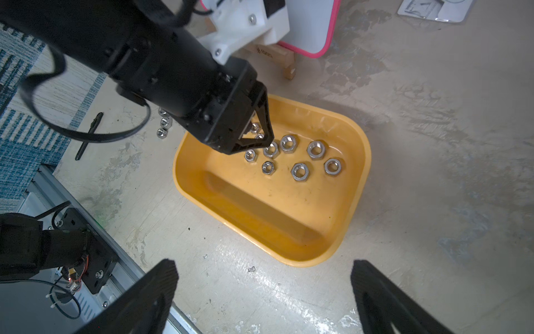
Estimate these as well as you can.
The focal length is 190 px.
Tell me the gap between the fingertips and the nut seen at column 299, row 171.
A. 385 millimeters
B. 539 millimeters
C. 196 millimeters
D. 274 millimeters
C
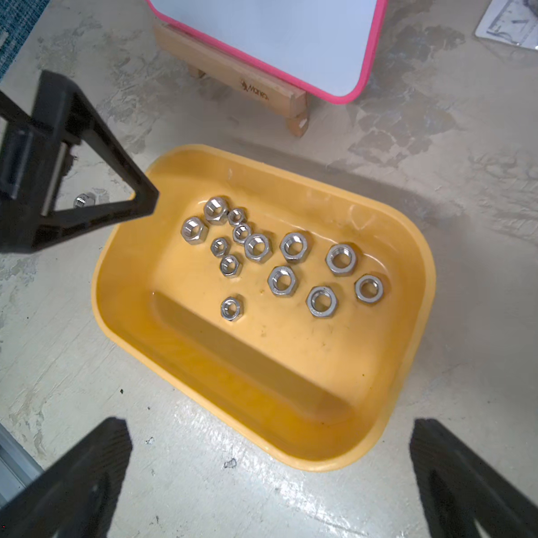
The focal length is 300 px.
Tell me the gap between the fingertips and the nut seen at column 282, row 271.
A. 181 millimeters
B. 105 millimeters
A
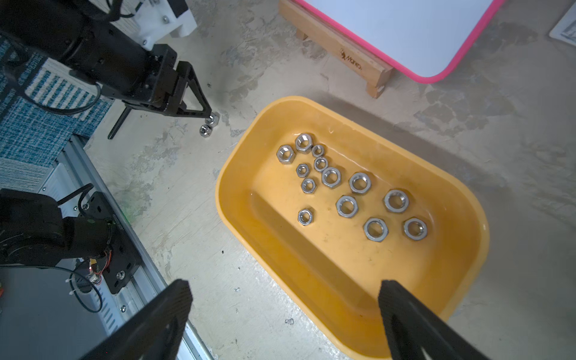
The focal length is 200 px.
Tell me the gap between the fingertips and the nut seen at column 285, row 154.
A. 120 millimeters
B. 406 millimeters
C. 748 millimeters
D. 221 millimeters
D
